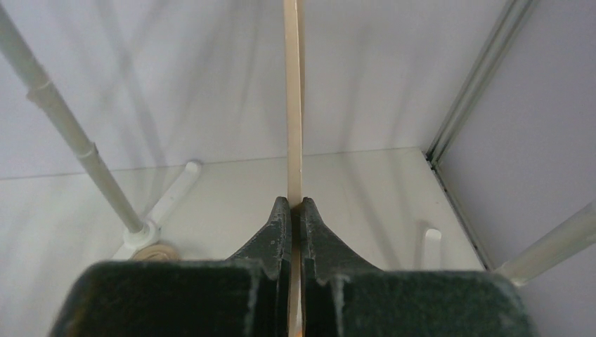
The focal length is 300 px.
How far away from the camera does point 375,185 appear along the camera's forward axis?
0.674 m

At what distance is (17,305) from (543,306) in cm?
86.7

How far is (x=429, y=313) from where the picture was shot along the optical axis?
3.1 cm

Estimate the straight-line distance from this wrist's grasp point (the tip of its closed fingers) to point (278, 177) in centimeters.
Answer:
52.8

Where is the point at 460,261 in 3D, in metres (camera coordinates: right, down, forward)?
(0.301, 0.175, 0.566)

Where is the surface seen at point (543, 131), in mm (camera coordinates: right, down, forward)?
(392, -60, 483)

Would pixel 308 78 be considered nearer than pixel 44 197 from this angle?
Yes

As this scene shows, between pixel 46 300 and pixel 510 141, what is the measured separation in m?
0.848

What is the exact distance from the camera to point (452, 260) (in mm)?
566

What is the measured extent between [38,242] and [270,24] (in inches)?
22.69

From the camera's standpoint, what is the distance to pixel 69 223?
0.584 meters

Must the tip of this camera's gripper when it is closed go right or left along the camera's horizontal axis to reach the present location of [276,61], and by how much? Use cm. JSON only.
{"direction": "left", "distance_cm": 4.0}

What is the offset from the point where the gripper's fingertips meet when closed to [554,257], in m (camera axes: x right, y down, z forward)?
(0.210, 0.056, 0.096)

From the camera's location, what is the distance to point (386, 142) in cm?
73.1

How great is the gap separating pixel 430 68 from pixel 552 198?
304mm

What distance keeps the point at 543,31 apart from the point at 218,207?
2.102ft

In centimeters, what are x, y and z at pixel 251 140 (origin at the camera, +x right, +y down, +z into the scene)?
(-10.8, -6.2, 66.2)

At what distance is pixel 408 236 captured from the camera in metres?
0.597

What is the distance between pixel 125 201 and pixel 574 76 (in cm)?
69.4

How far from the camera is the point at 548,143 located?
1.561 ft

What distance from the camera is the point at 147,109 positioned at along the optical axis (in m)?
0.565

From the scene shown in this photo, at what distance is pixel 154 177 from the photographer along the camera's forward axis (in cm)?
66.5

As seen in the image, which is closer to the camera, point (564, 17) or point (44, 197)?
point (564, 17)

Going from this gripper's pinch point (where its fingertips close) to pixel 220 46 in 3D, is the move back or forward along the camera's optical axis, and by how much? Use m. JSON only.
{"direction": "forward", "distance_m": 0.343}

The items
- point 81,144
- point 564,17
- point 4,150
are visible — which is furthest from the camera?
point 4,150

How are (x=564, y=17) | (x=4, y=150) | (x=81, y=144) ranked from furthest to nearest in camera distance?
(x=4, y=150)
(x=564, y=17)
(x=81, y=144)
